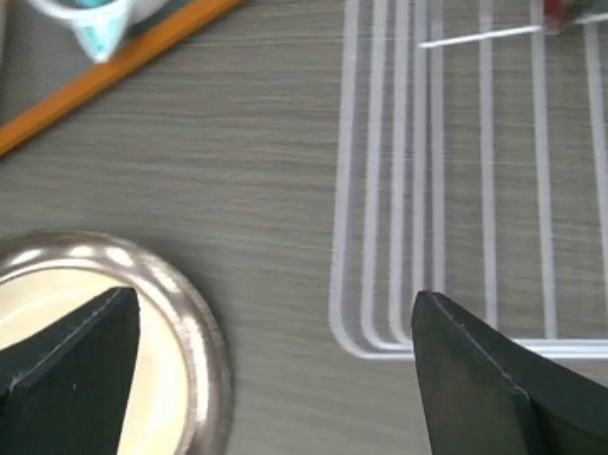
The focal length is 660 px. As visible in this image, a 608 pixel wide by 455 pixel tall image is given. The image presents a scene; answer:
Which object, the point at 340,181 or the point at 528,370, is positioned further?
the point at 340,181

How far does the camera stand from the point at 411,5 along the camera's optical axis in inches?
18.42

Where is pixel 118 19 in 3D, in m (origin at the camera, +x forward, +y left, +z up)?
(0.503, 0.144, 0.162)

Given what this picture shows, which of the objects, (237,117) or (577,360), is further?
(237,117)

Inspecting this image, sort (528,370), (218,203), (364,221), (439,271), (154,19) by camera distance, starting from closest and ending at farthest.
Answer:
1. (528,370)
2. (439,271)
3. (364,221)
4. (218,203)
5. (154,19)

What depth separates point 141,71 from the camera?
0.554m

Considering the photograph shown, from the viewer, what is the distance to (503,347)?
10.8cm

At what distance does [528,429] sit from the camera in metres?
0.082

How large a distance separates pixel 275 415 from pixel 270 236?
0.121 m

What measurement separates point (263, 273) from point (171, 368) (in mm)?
90

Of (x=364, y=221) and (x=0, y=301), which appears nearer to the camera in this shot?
(x=364, y=221)

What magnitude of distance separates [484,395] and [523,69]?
363 mm

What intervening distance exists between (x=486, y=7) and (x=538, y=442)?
41.4cm

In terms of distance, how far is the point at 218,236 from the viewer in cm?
47.5

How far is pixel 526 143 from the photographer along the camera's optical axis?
0.405m

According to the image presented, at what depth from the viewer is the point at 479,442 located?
0.101 meters

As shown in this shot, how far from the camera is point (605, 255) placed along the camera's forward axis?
0.369 meters

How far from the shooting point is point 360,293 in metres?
0.420

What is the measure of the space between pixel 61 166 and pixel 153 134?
0.095 m

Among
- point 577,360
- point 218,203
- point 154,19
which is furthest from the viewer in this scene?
point 154,19

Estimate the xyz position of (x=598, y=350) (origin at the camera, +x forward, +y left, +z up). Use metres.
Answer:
(0.351, -0.156, -0.065)

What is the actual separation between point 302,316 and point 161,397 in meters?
0.111

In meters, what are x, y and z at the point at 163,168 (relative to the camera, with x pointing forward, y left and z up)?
(0.514, 0.111, 0.047)
